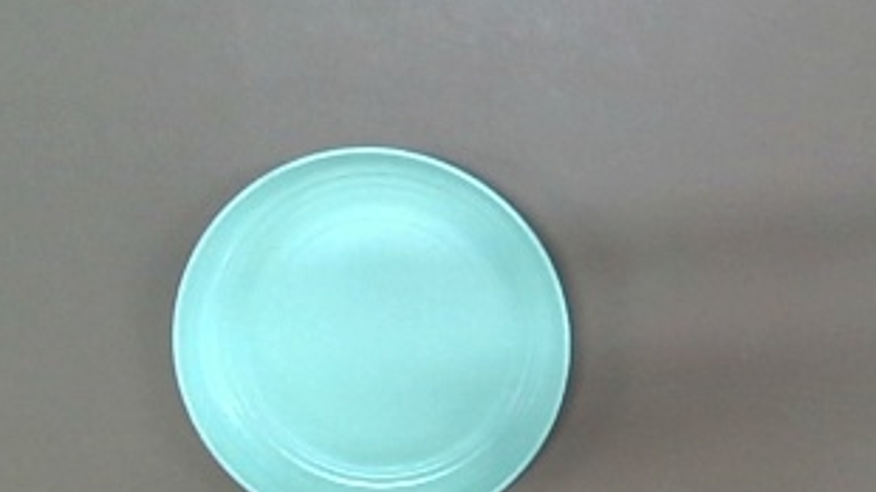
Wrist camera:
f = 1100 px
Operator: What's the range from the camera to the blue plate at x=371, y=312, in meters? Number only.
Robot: 0.563
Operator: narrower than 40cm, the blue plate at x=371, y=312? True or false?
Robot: True
